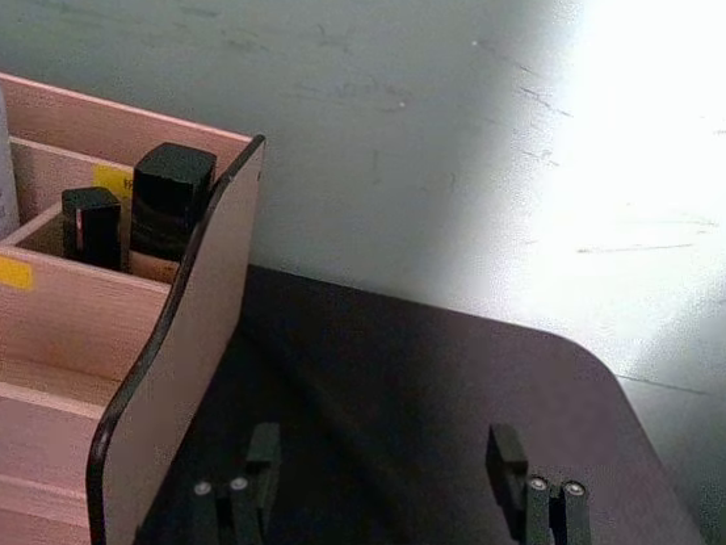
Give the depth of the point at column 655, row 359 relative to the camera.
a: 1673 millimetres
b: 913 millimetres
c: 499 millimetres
c
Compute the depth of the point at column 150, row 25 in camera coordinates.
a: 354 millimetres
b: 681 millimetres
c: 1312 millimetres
a
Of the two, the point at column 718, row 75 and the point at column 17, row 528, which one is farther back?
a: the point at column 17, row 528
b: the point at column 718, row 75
b
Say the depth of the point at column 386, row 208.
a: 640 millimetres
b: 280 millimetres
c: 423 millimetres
c
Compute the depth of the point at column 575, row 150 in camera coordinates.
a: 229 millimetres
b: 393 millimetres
b
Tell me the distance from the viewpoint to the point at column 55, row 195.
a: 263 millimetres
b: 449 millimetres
a
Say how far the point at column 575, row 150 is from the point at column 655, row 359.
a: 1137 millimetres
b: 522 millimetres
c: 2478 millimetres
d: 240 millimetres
d
